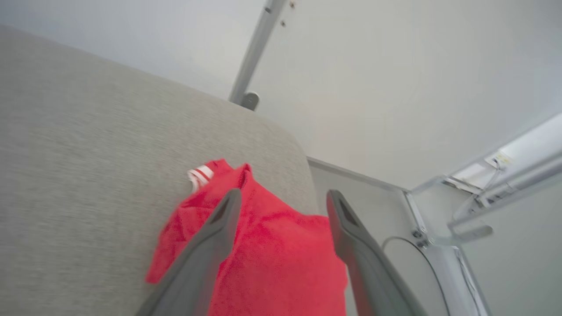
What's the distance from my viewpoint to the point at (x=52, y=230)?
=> 15.1 cm
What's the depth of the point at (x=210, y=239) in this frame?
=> 7.5 cm
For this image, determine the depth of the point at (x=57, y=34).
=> 36.4 cm
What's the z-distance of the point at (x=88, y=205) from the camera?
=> 17.1 cm
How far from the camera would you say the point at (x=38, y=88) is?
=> 21.2 cm
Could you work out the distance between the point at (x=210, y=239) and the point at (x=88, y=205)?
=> 16.2 cm
